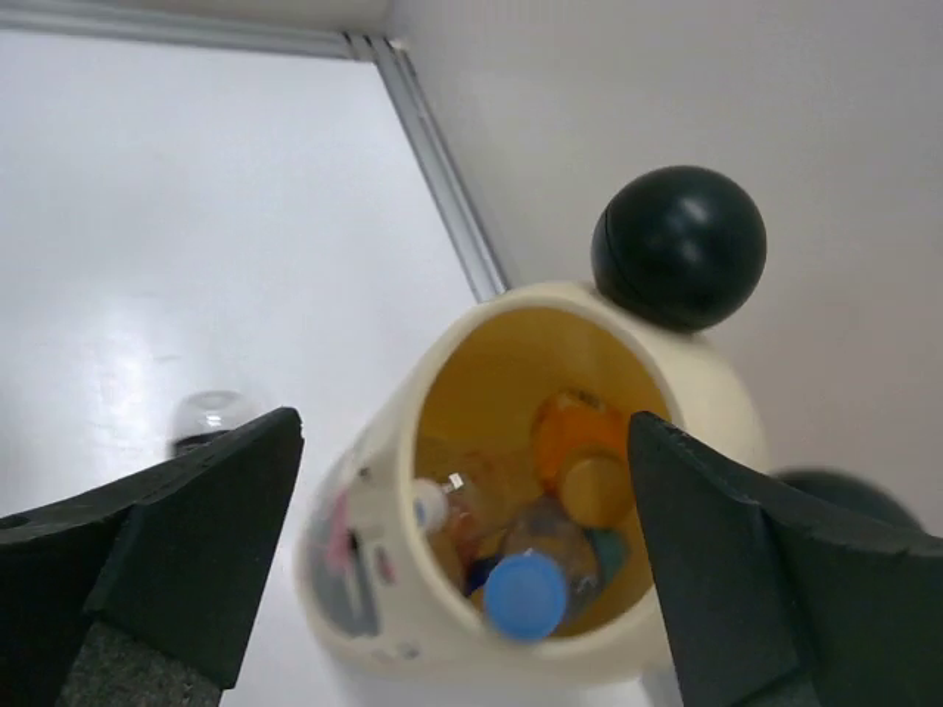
If the image is covered over from the top downward, is the orange-filled bottle near x=578, y=449 hidden before the blue-capped bottle near x=529, y=594?
Answer: Yes
Suppose the orange-filled bottle near x=578, y=449 stays put and the gripper edges left from the camera's view. Does the gap between them shrink?
Answer: No
